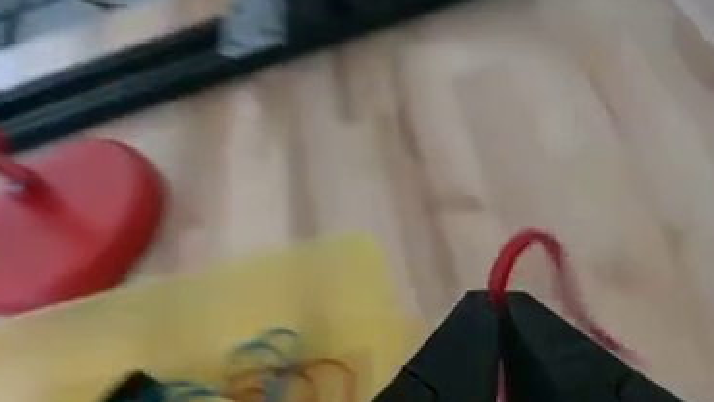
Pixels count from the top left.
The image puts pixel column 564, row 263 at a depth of 0.33 m.
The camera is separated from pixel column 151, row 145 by 0.53 m.
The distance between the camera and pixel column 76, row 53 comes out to 0.65 m.
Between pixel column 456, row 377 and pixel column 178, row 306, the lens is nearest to pixel column 456, row 377.
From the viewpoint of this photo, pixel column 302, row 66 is 0.53 m away.
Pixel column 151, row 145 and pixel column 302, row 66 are 0.14 m apart.
